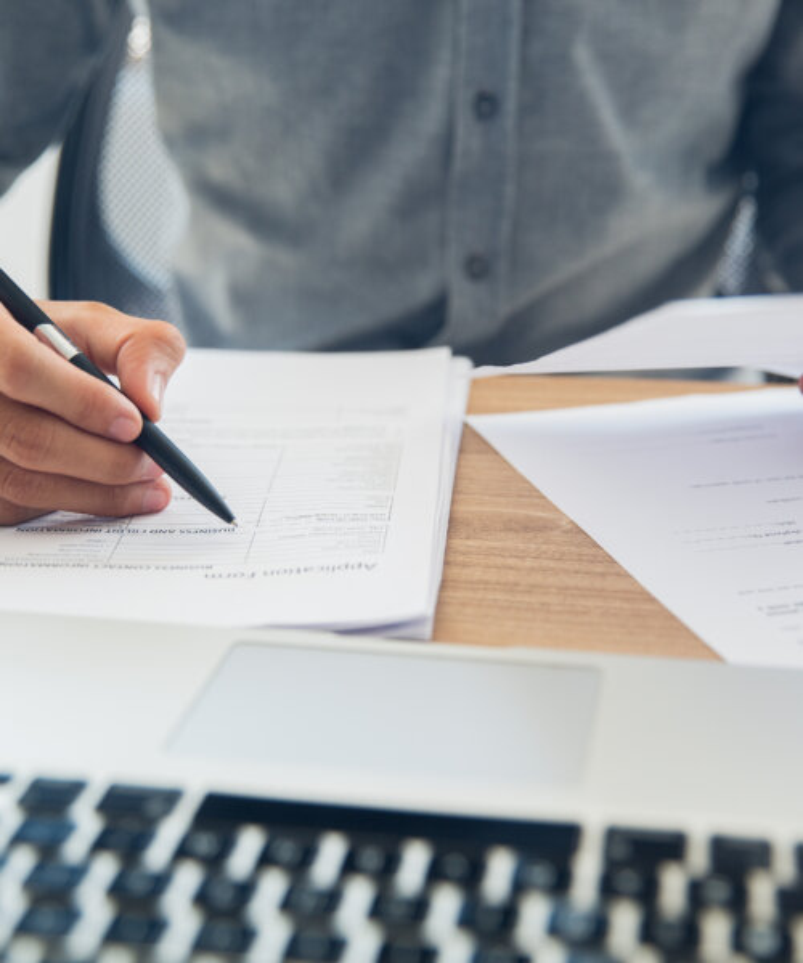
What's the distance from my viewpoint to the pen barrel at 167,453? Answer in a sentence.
From the viewpoint of this photo, the pen barrel at 167,453 is 56.5 cm away.
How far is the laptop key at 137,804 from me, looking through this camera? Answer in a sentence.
From the lens, the laptop key at 137,804 is about 39.7 cm away.
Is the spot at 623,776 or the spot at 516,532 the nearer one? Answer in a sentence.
Depth-wise, of the spot at 623,776 and the spot at 516,532, the nearer is the spot at 623,776.
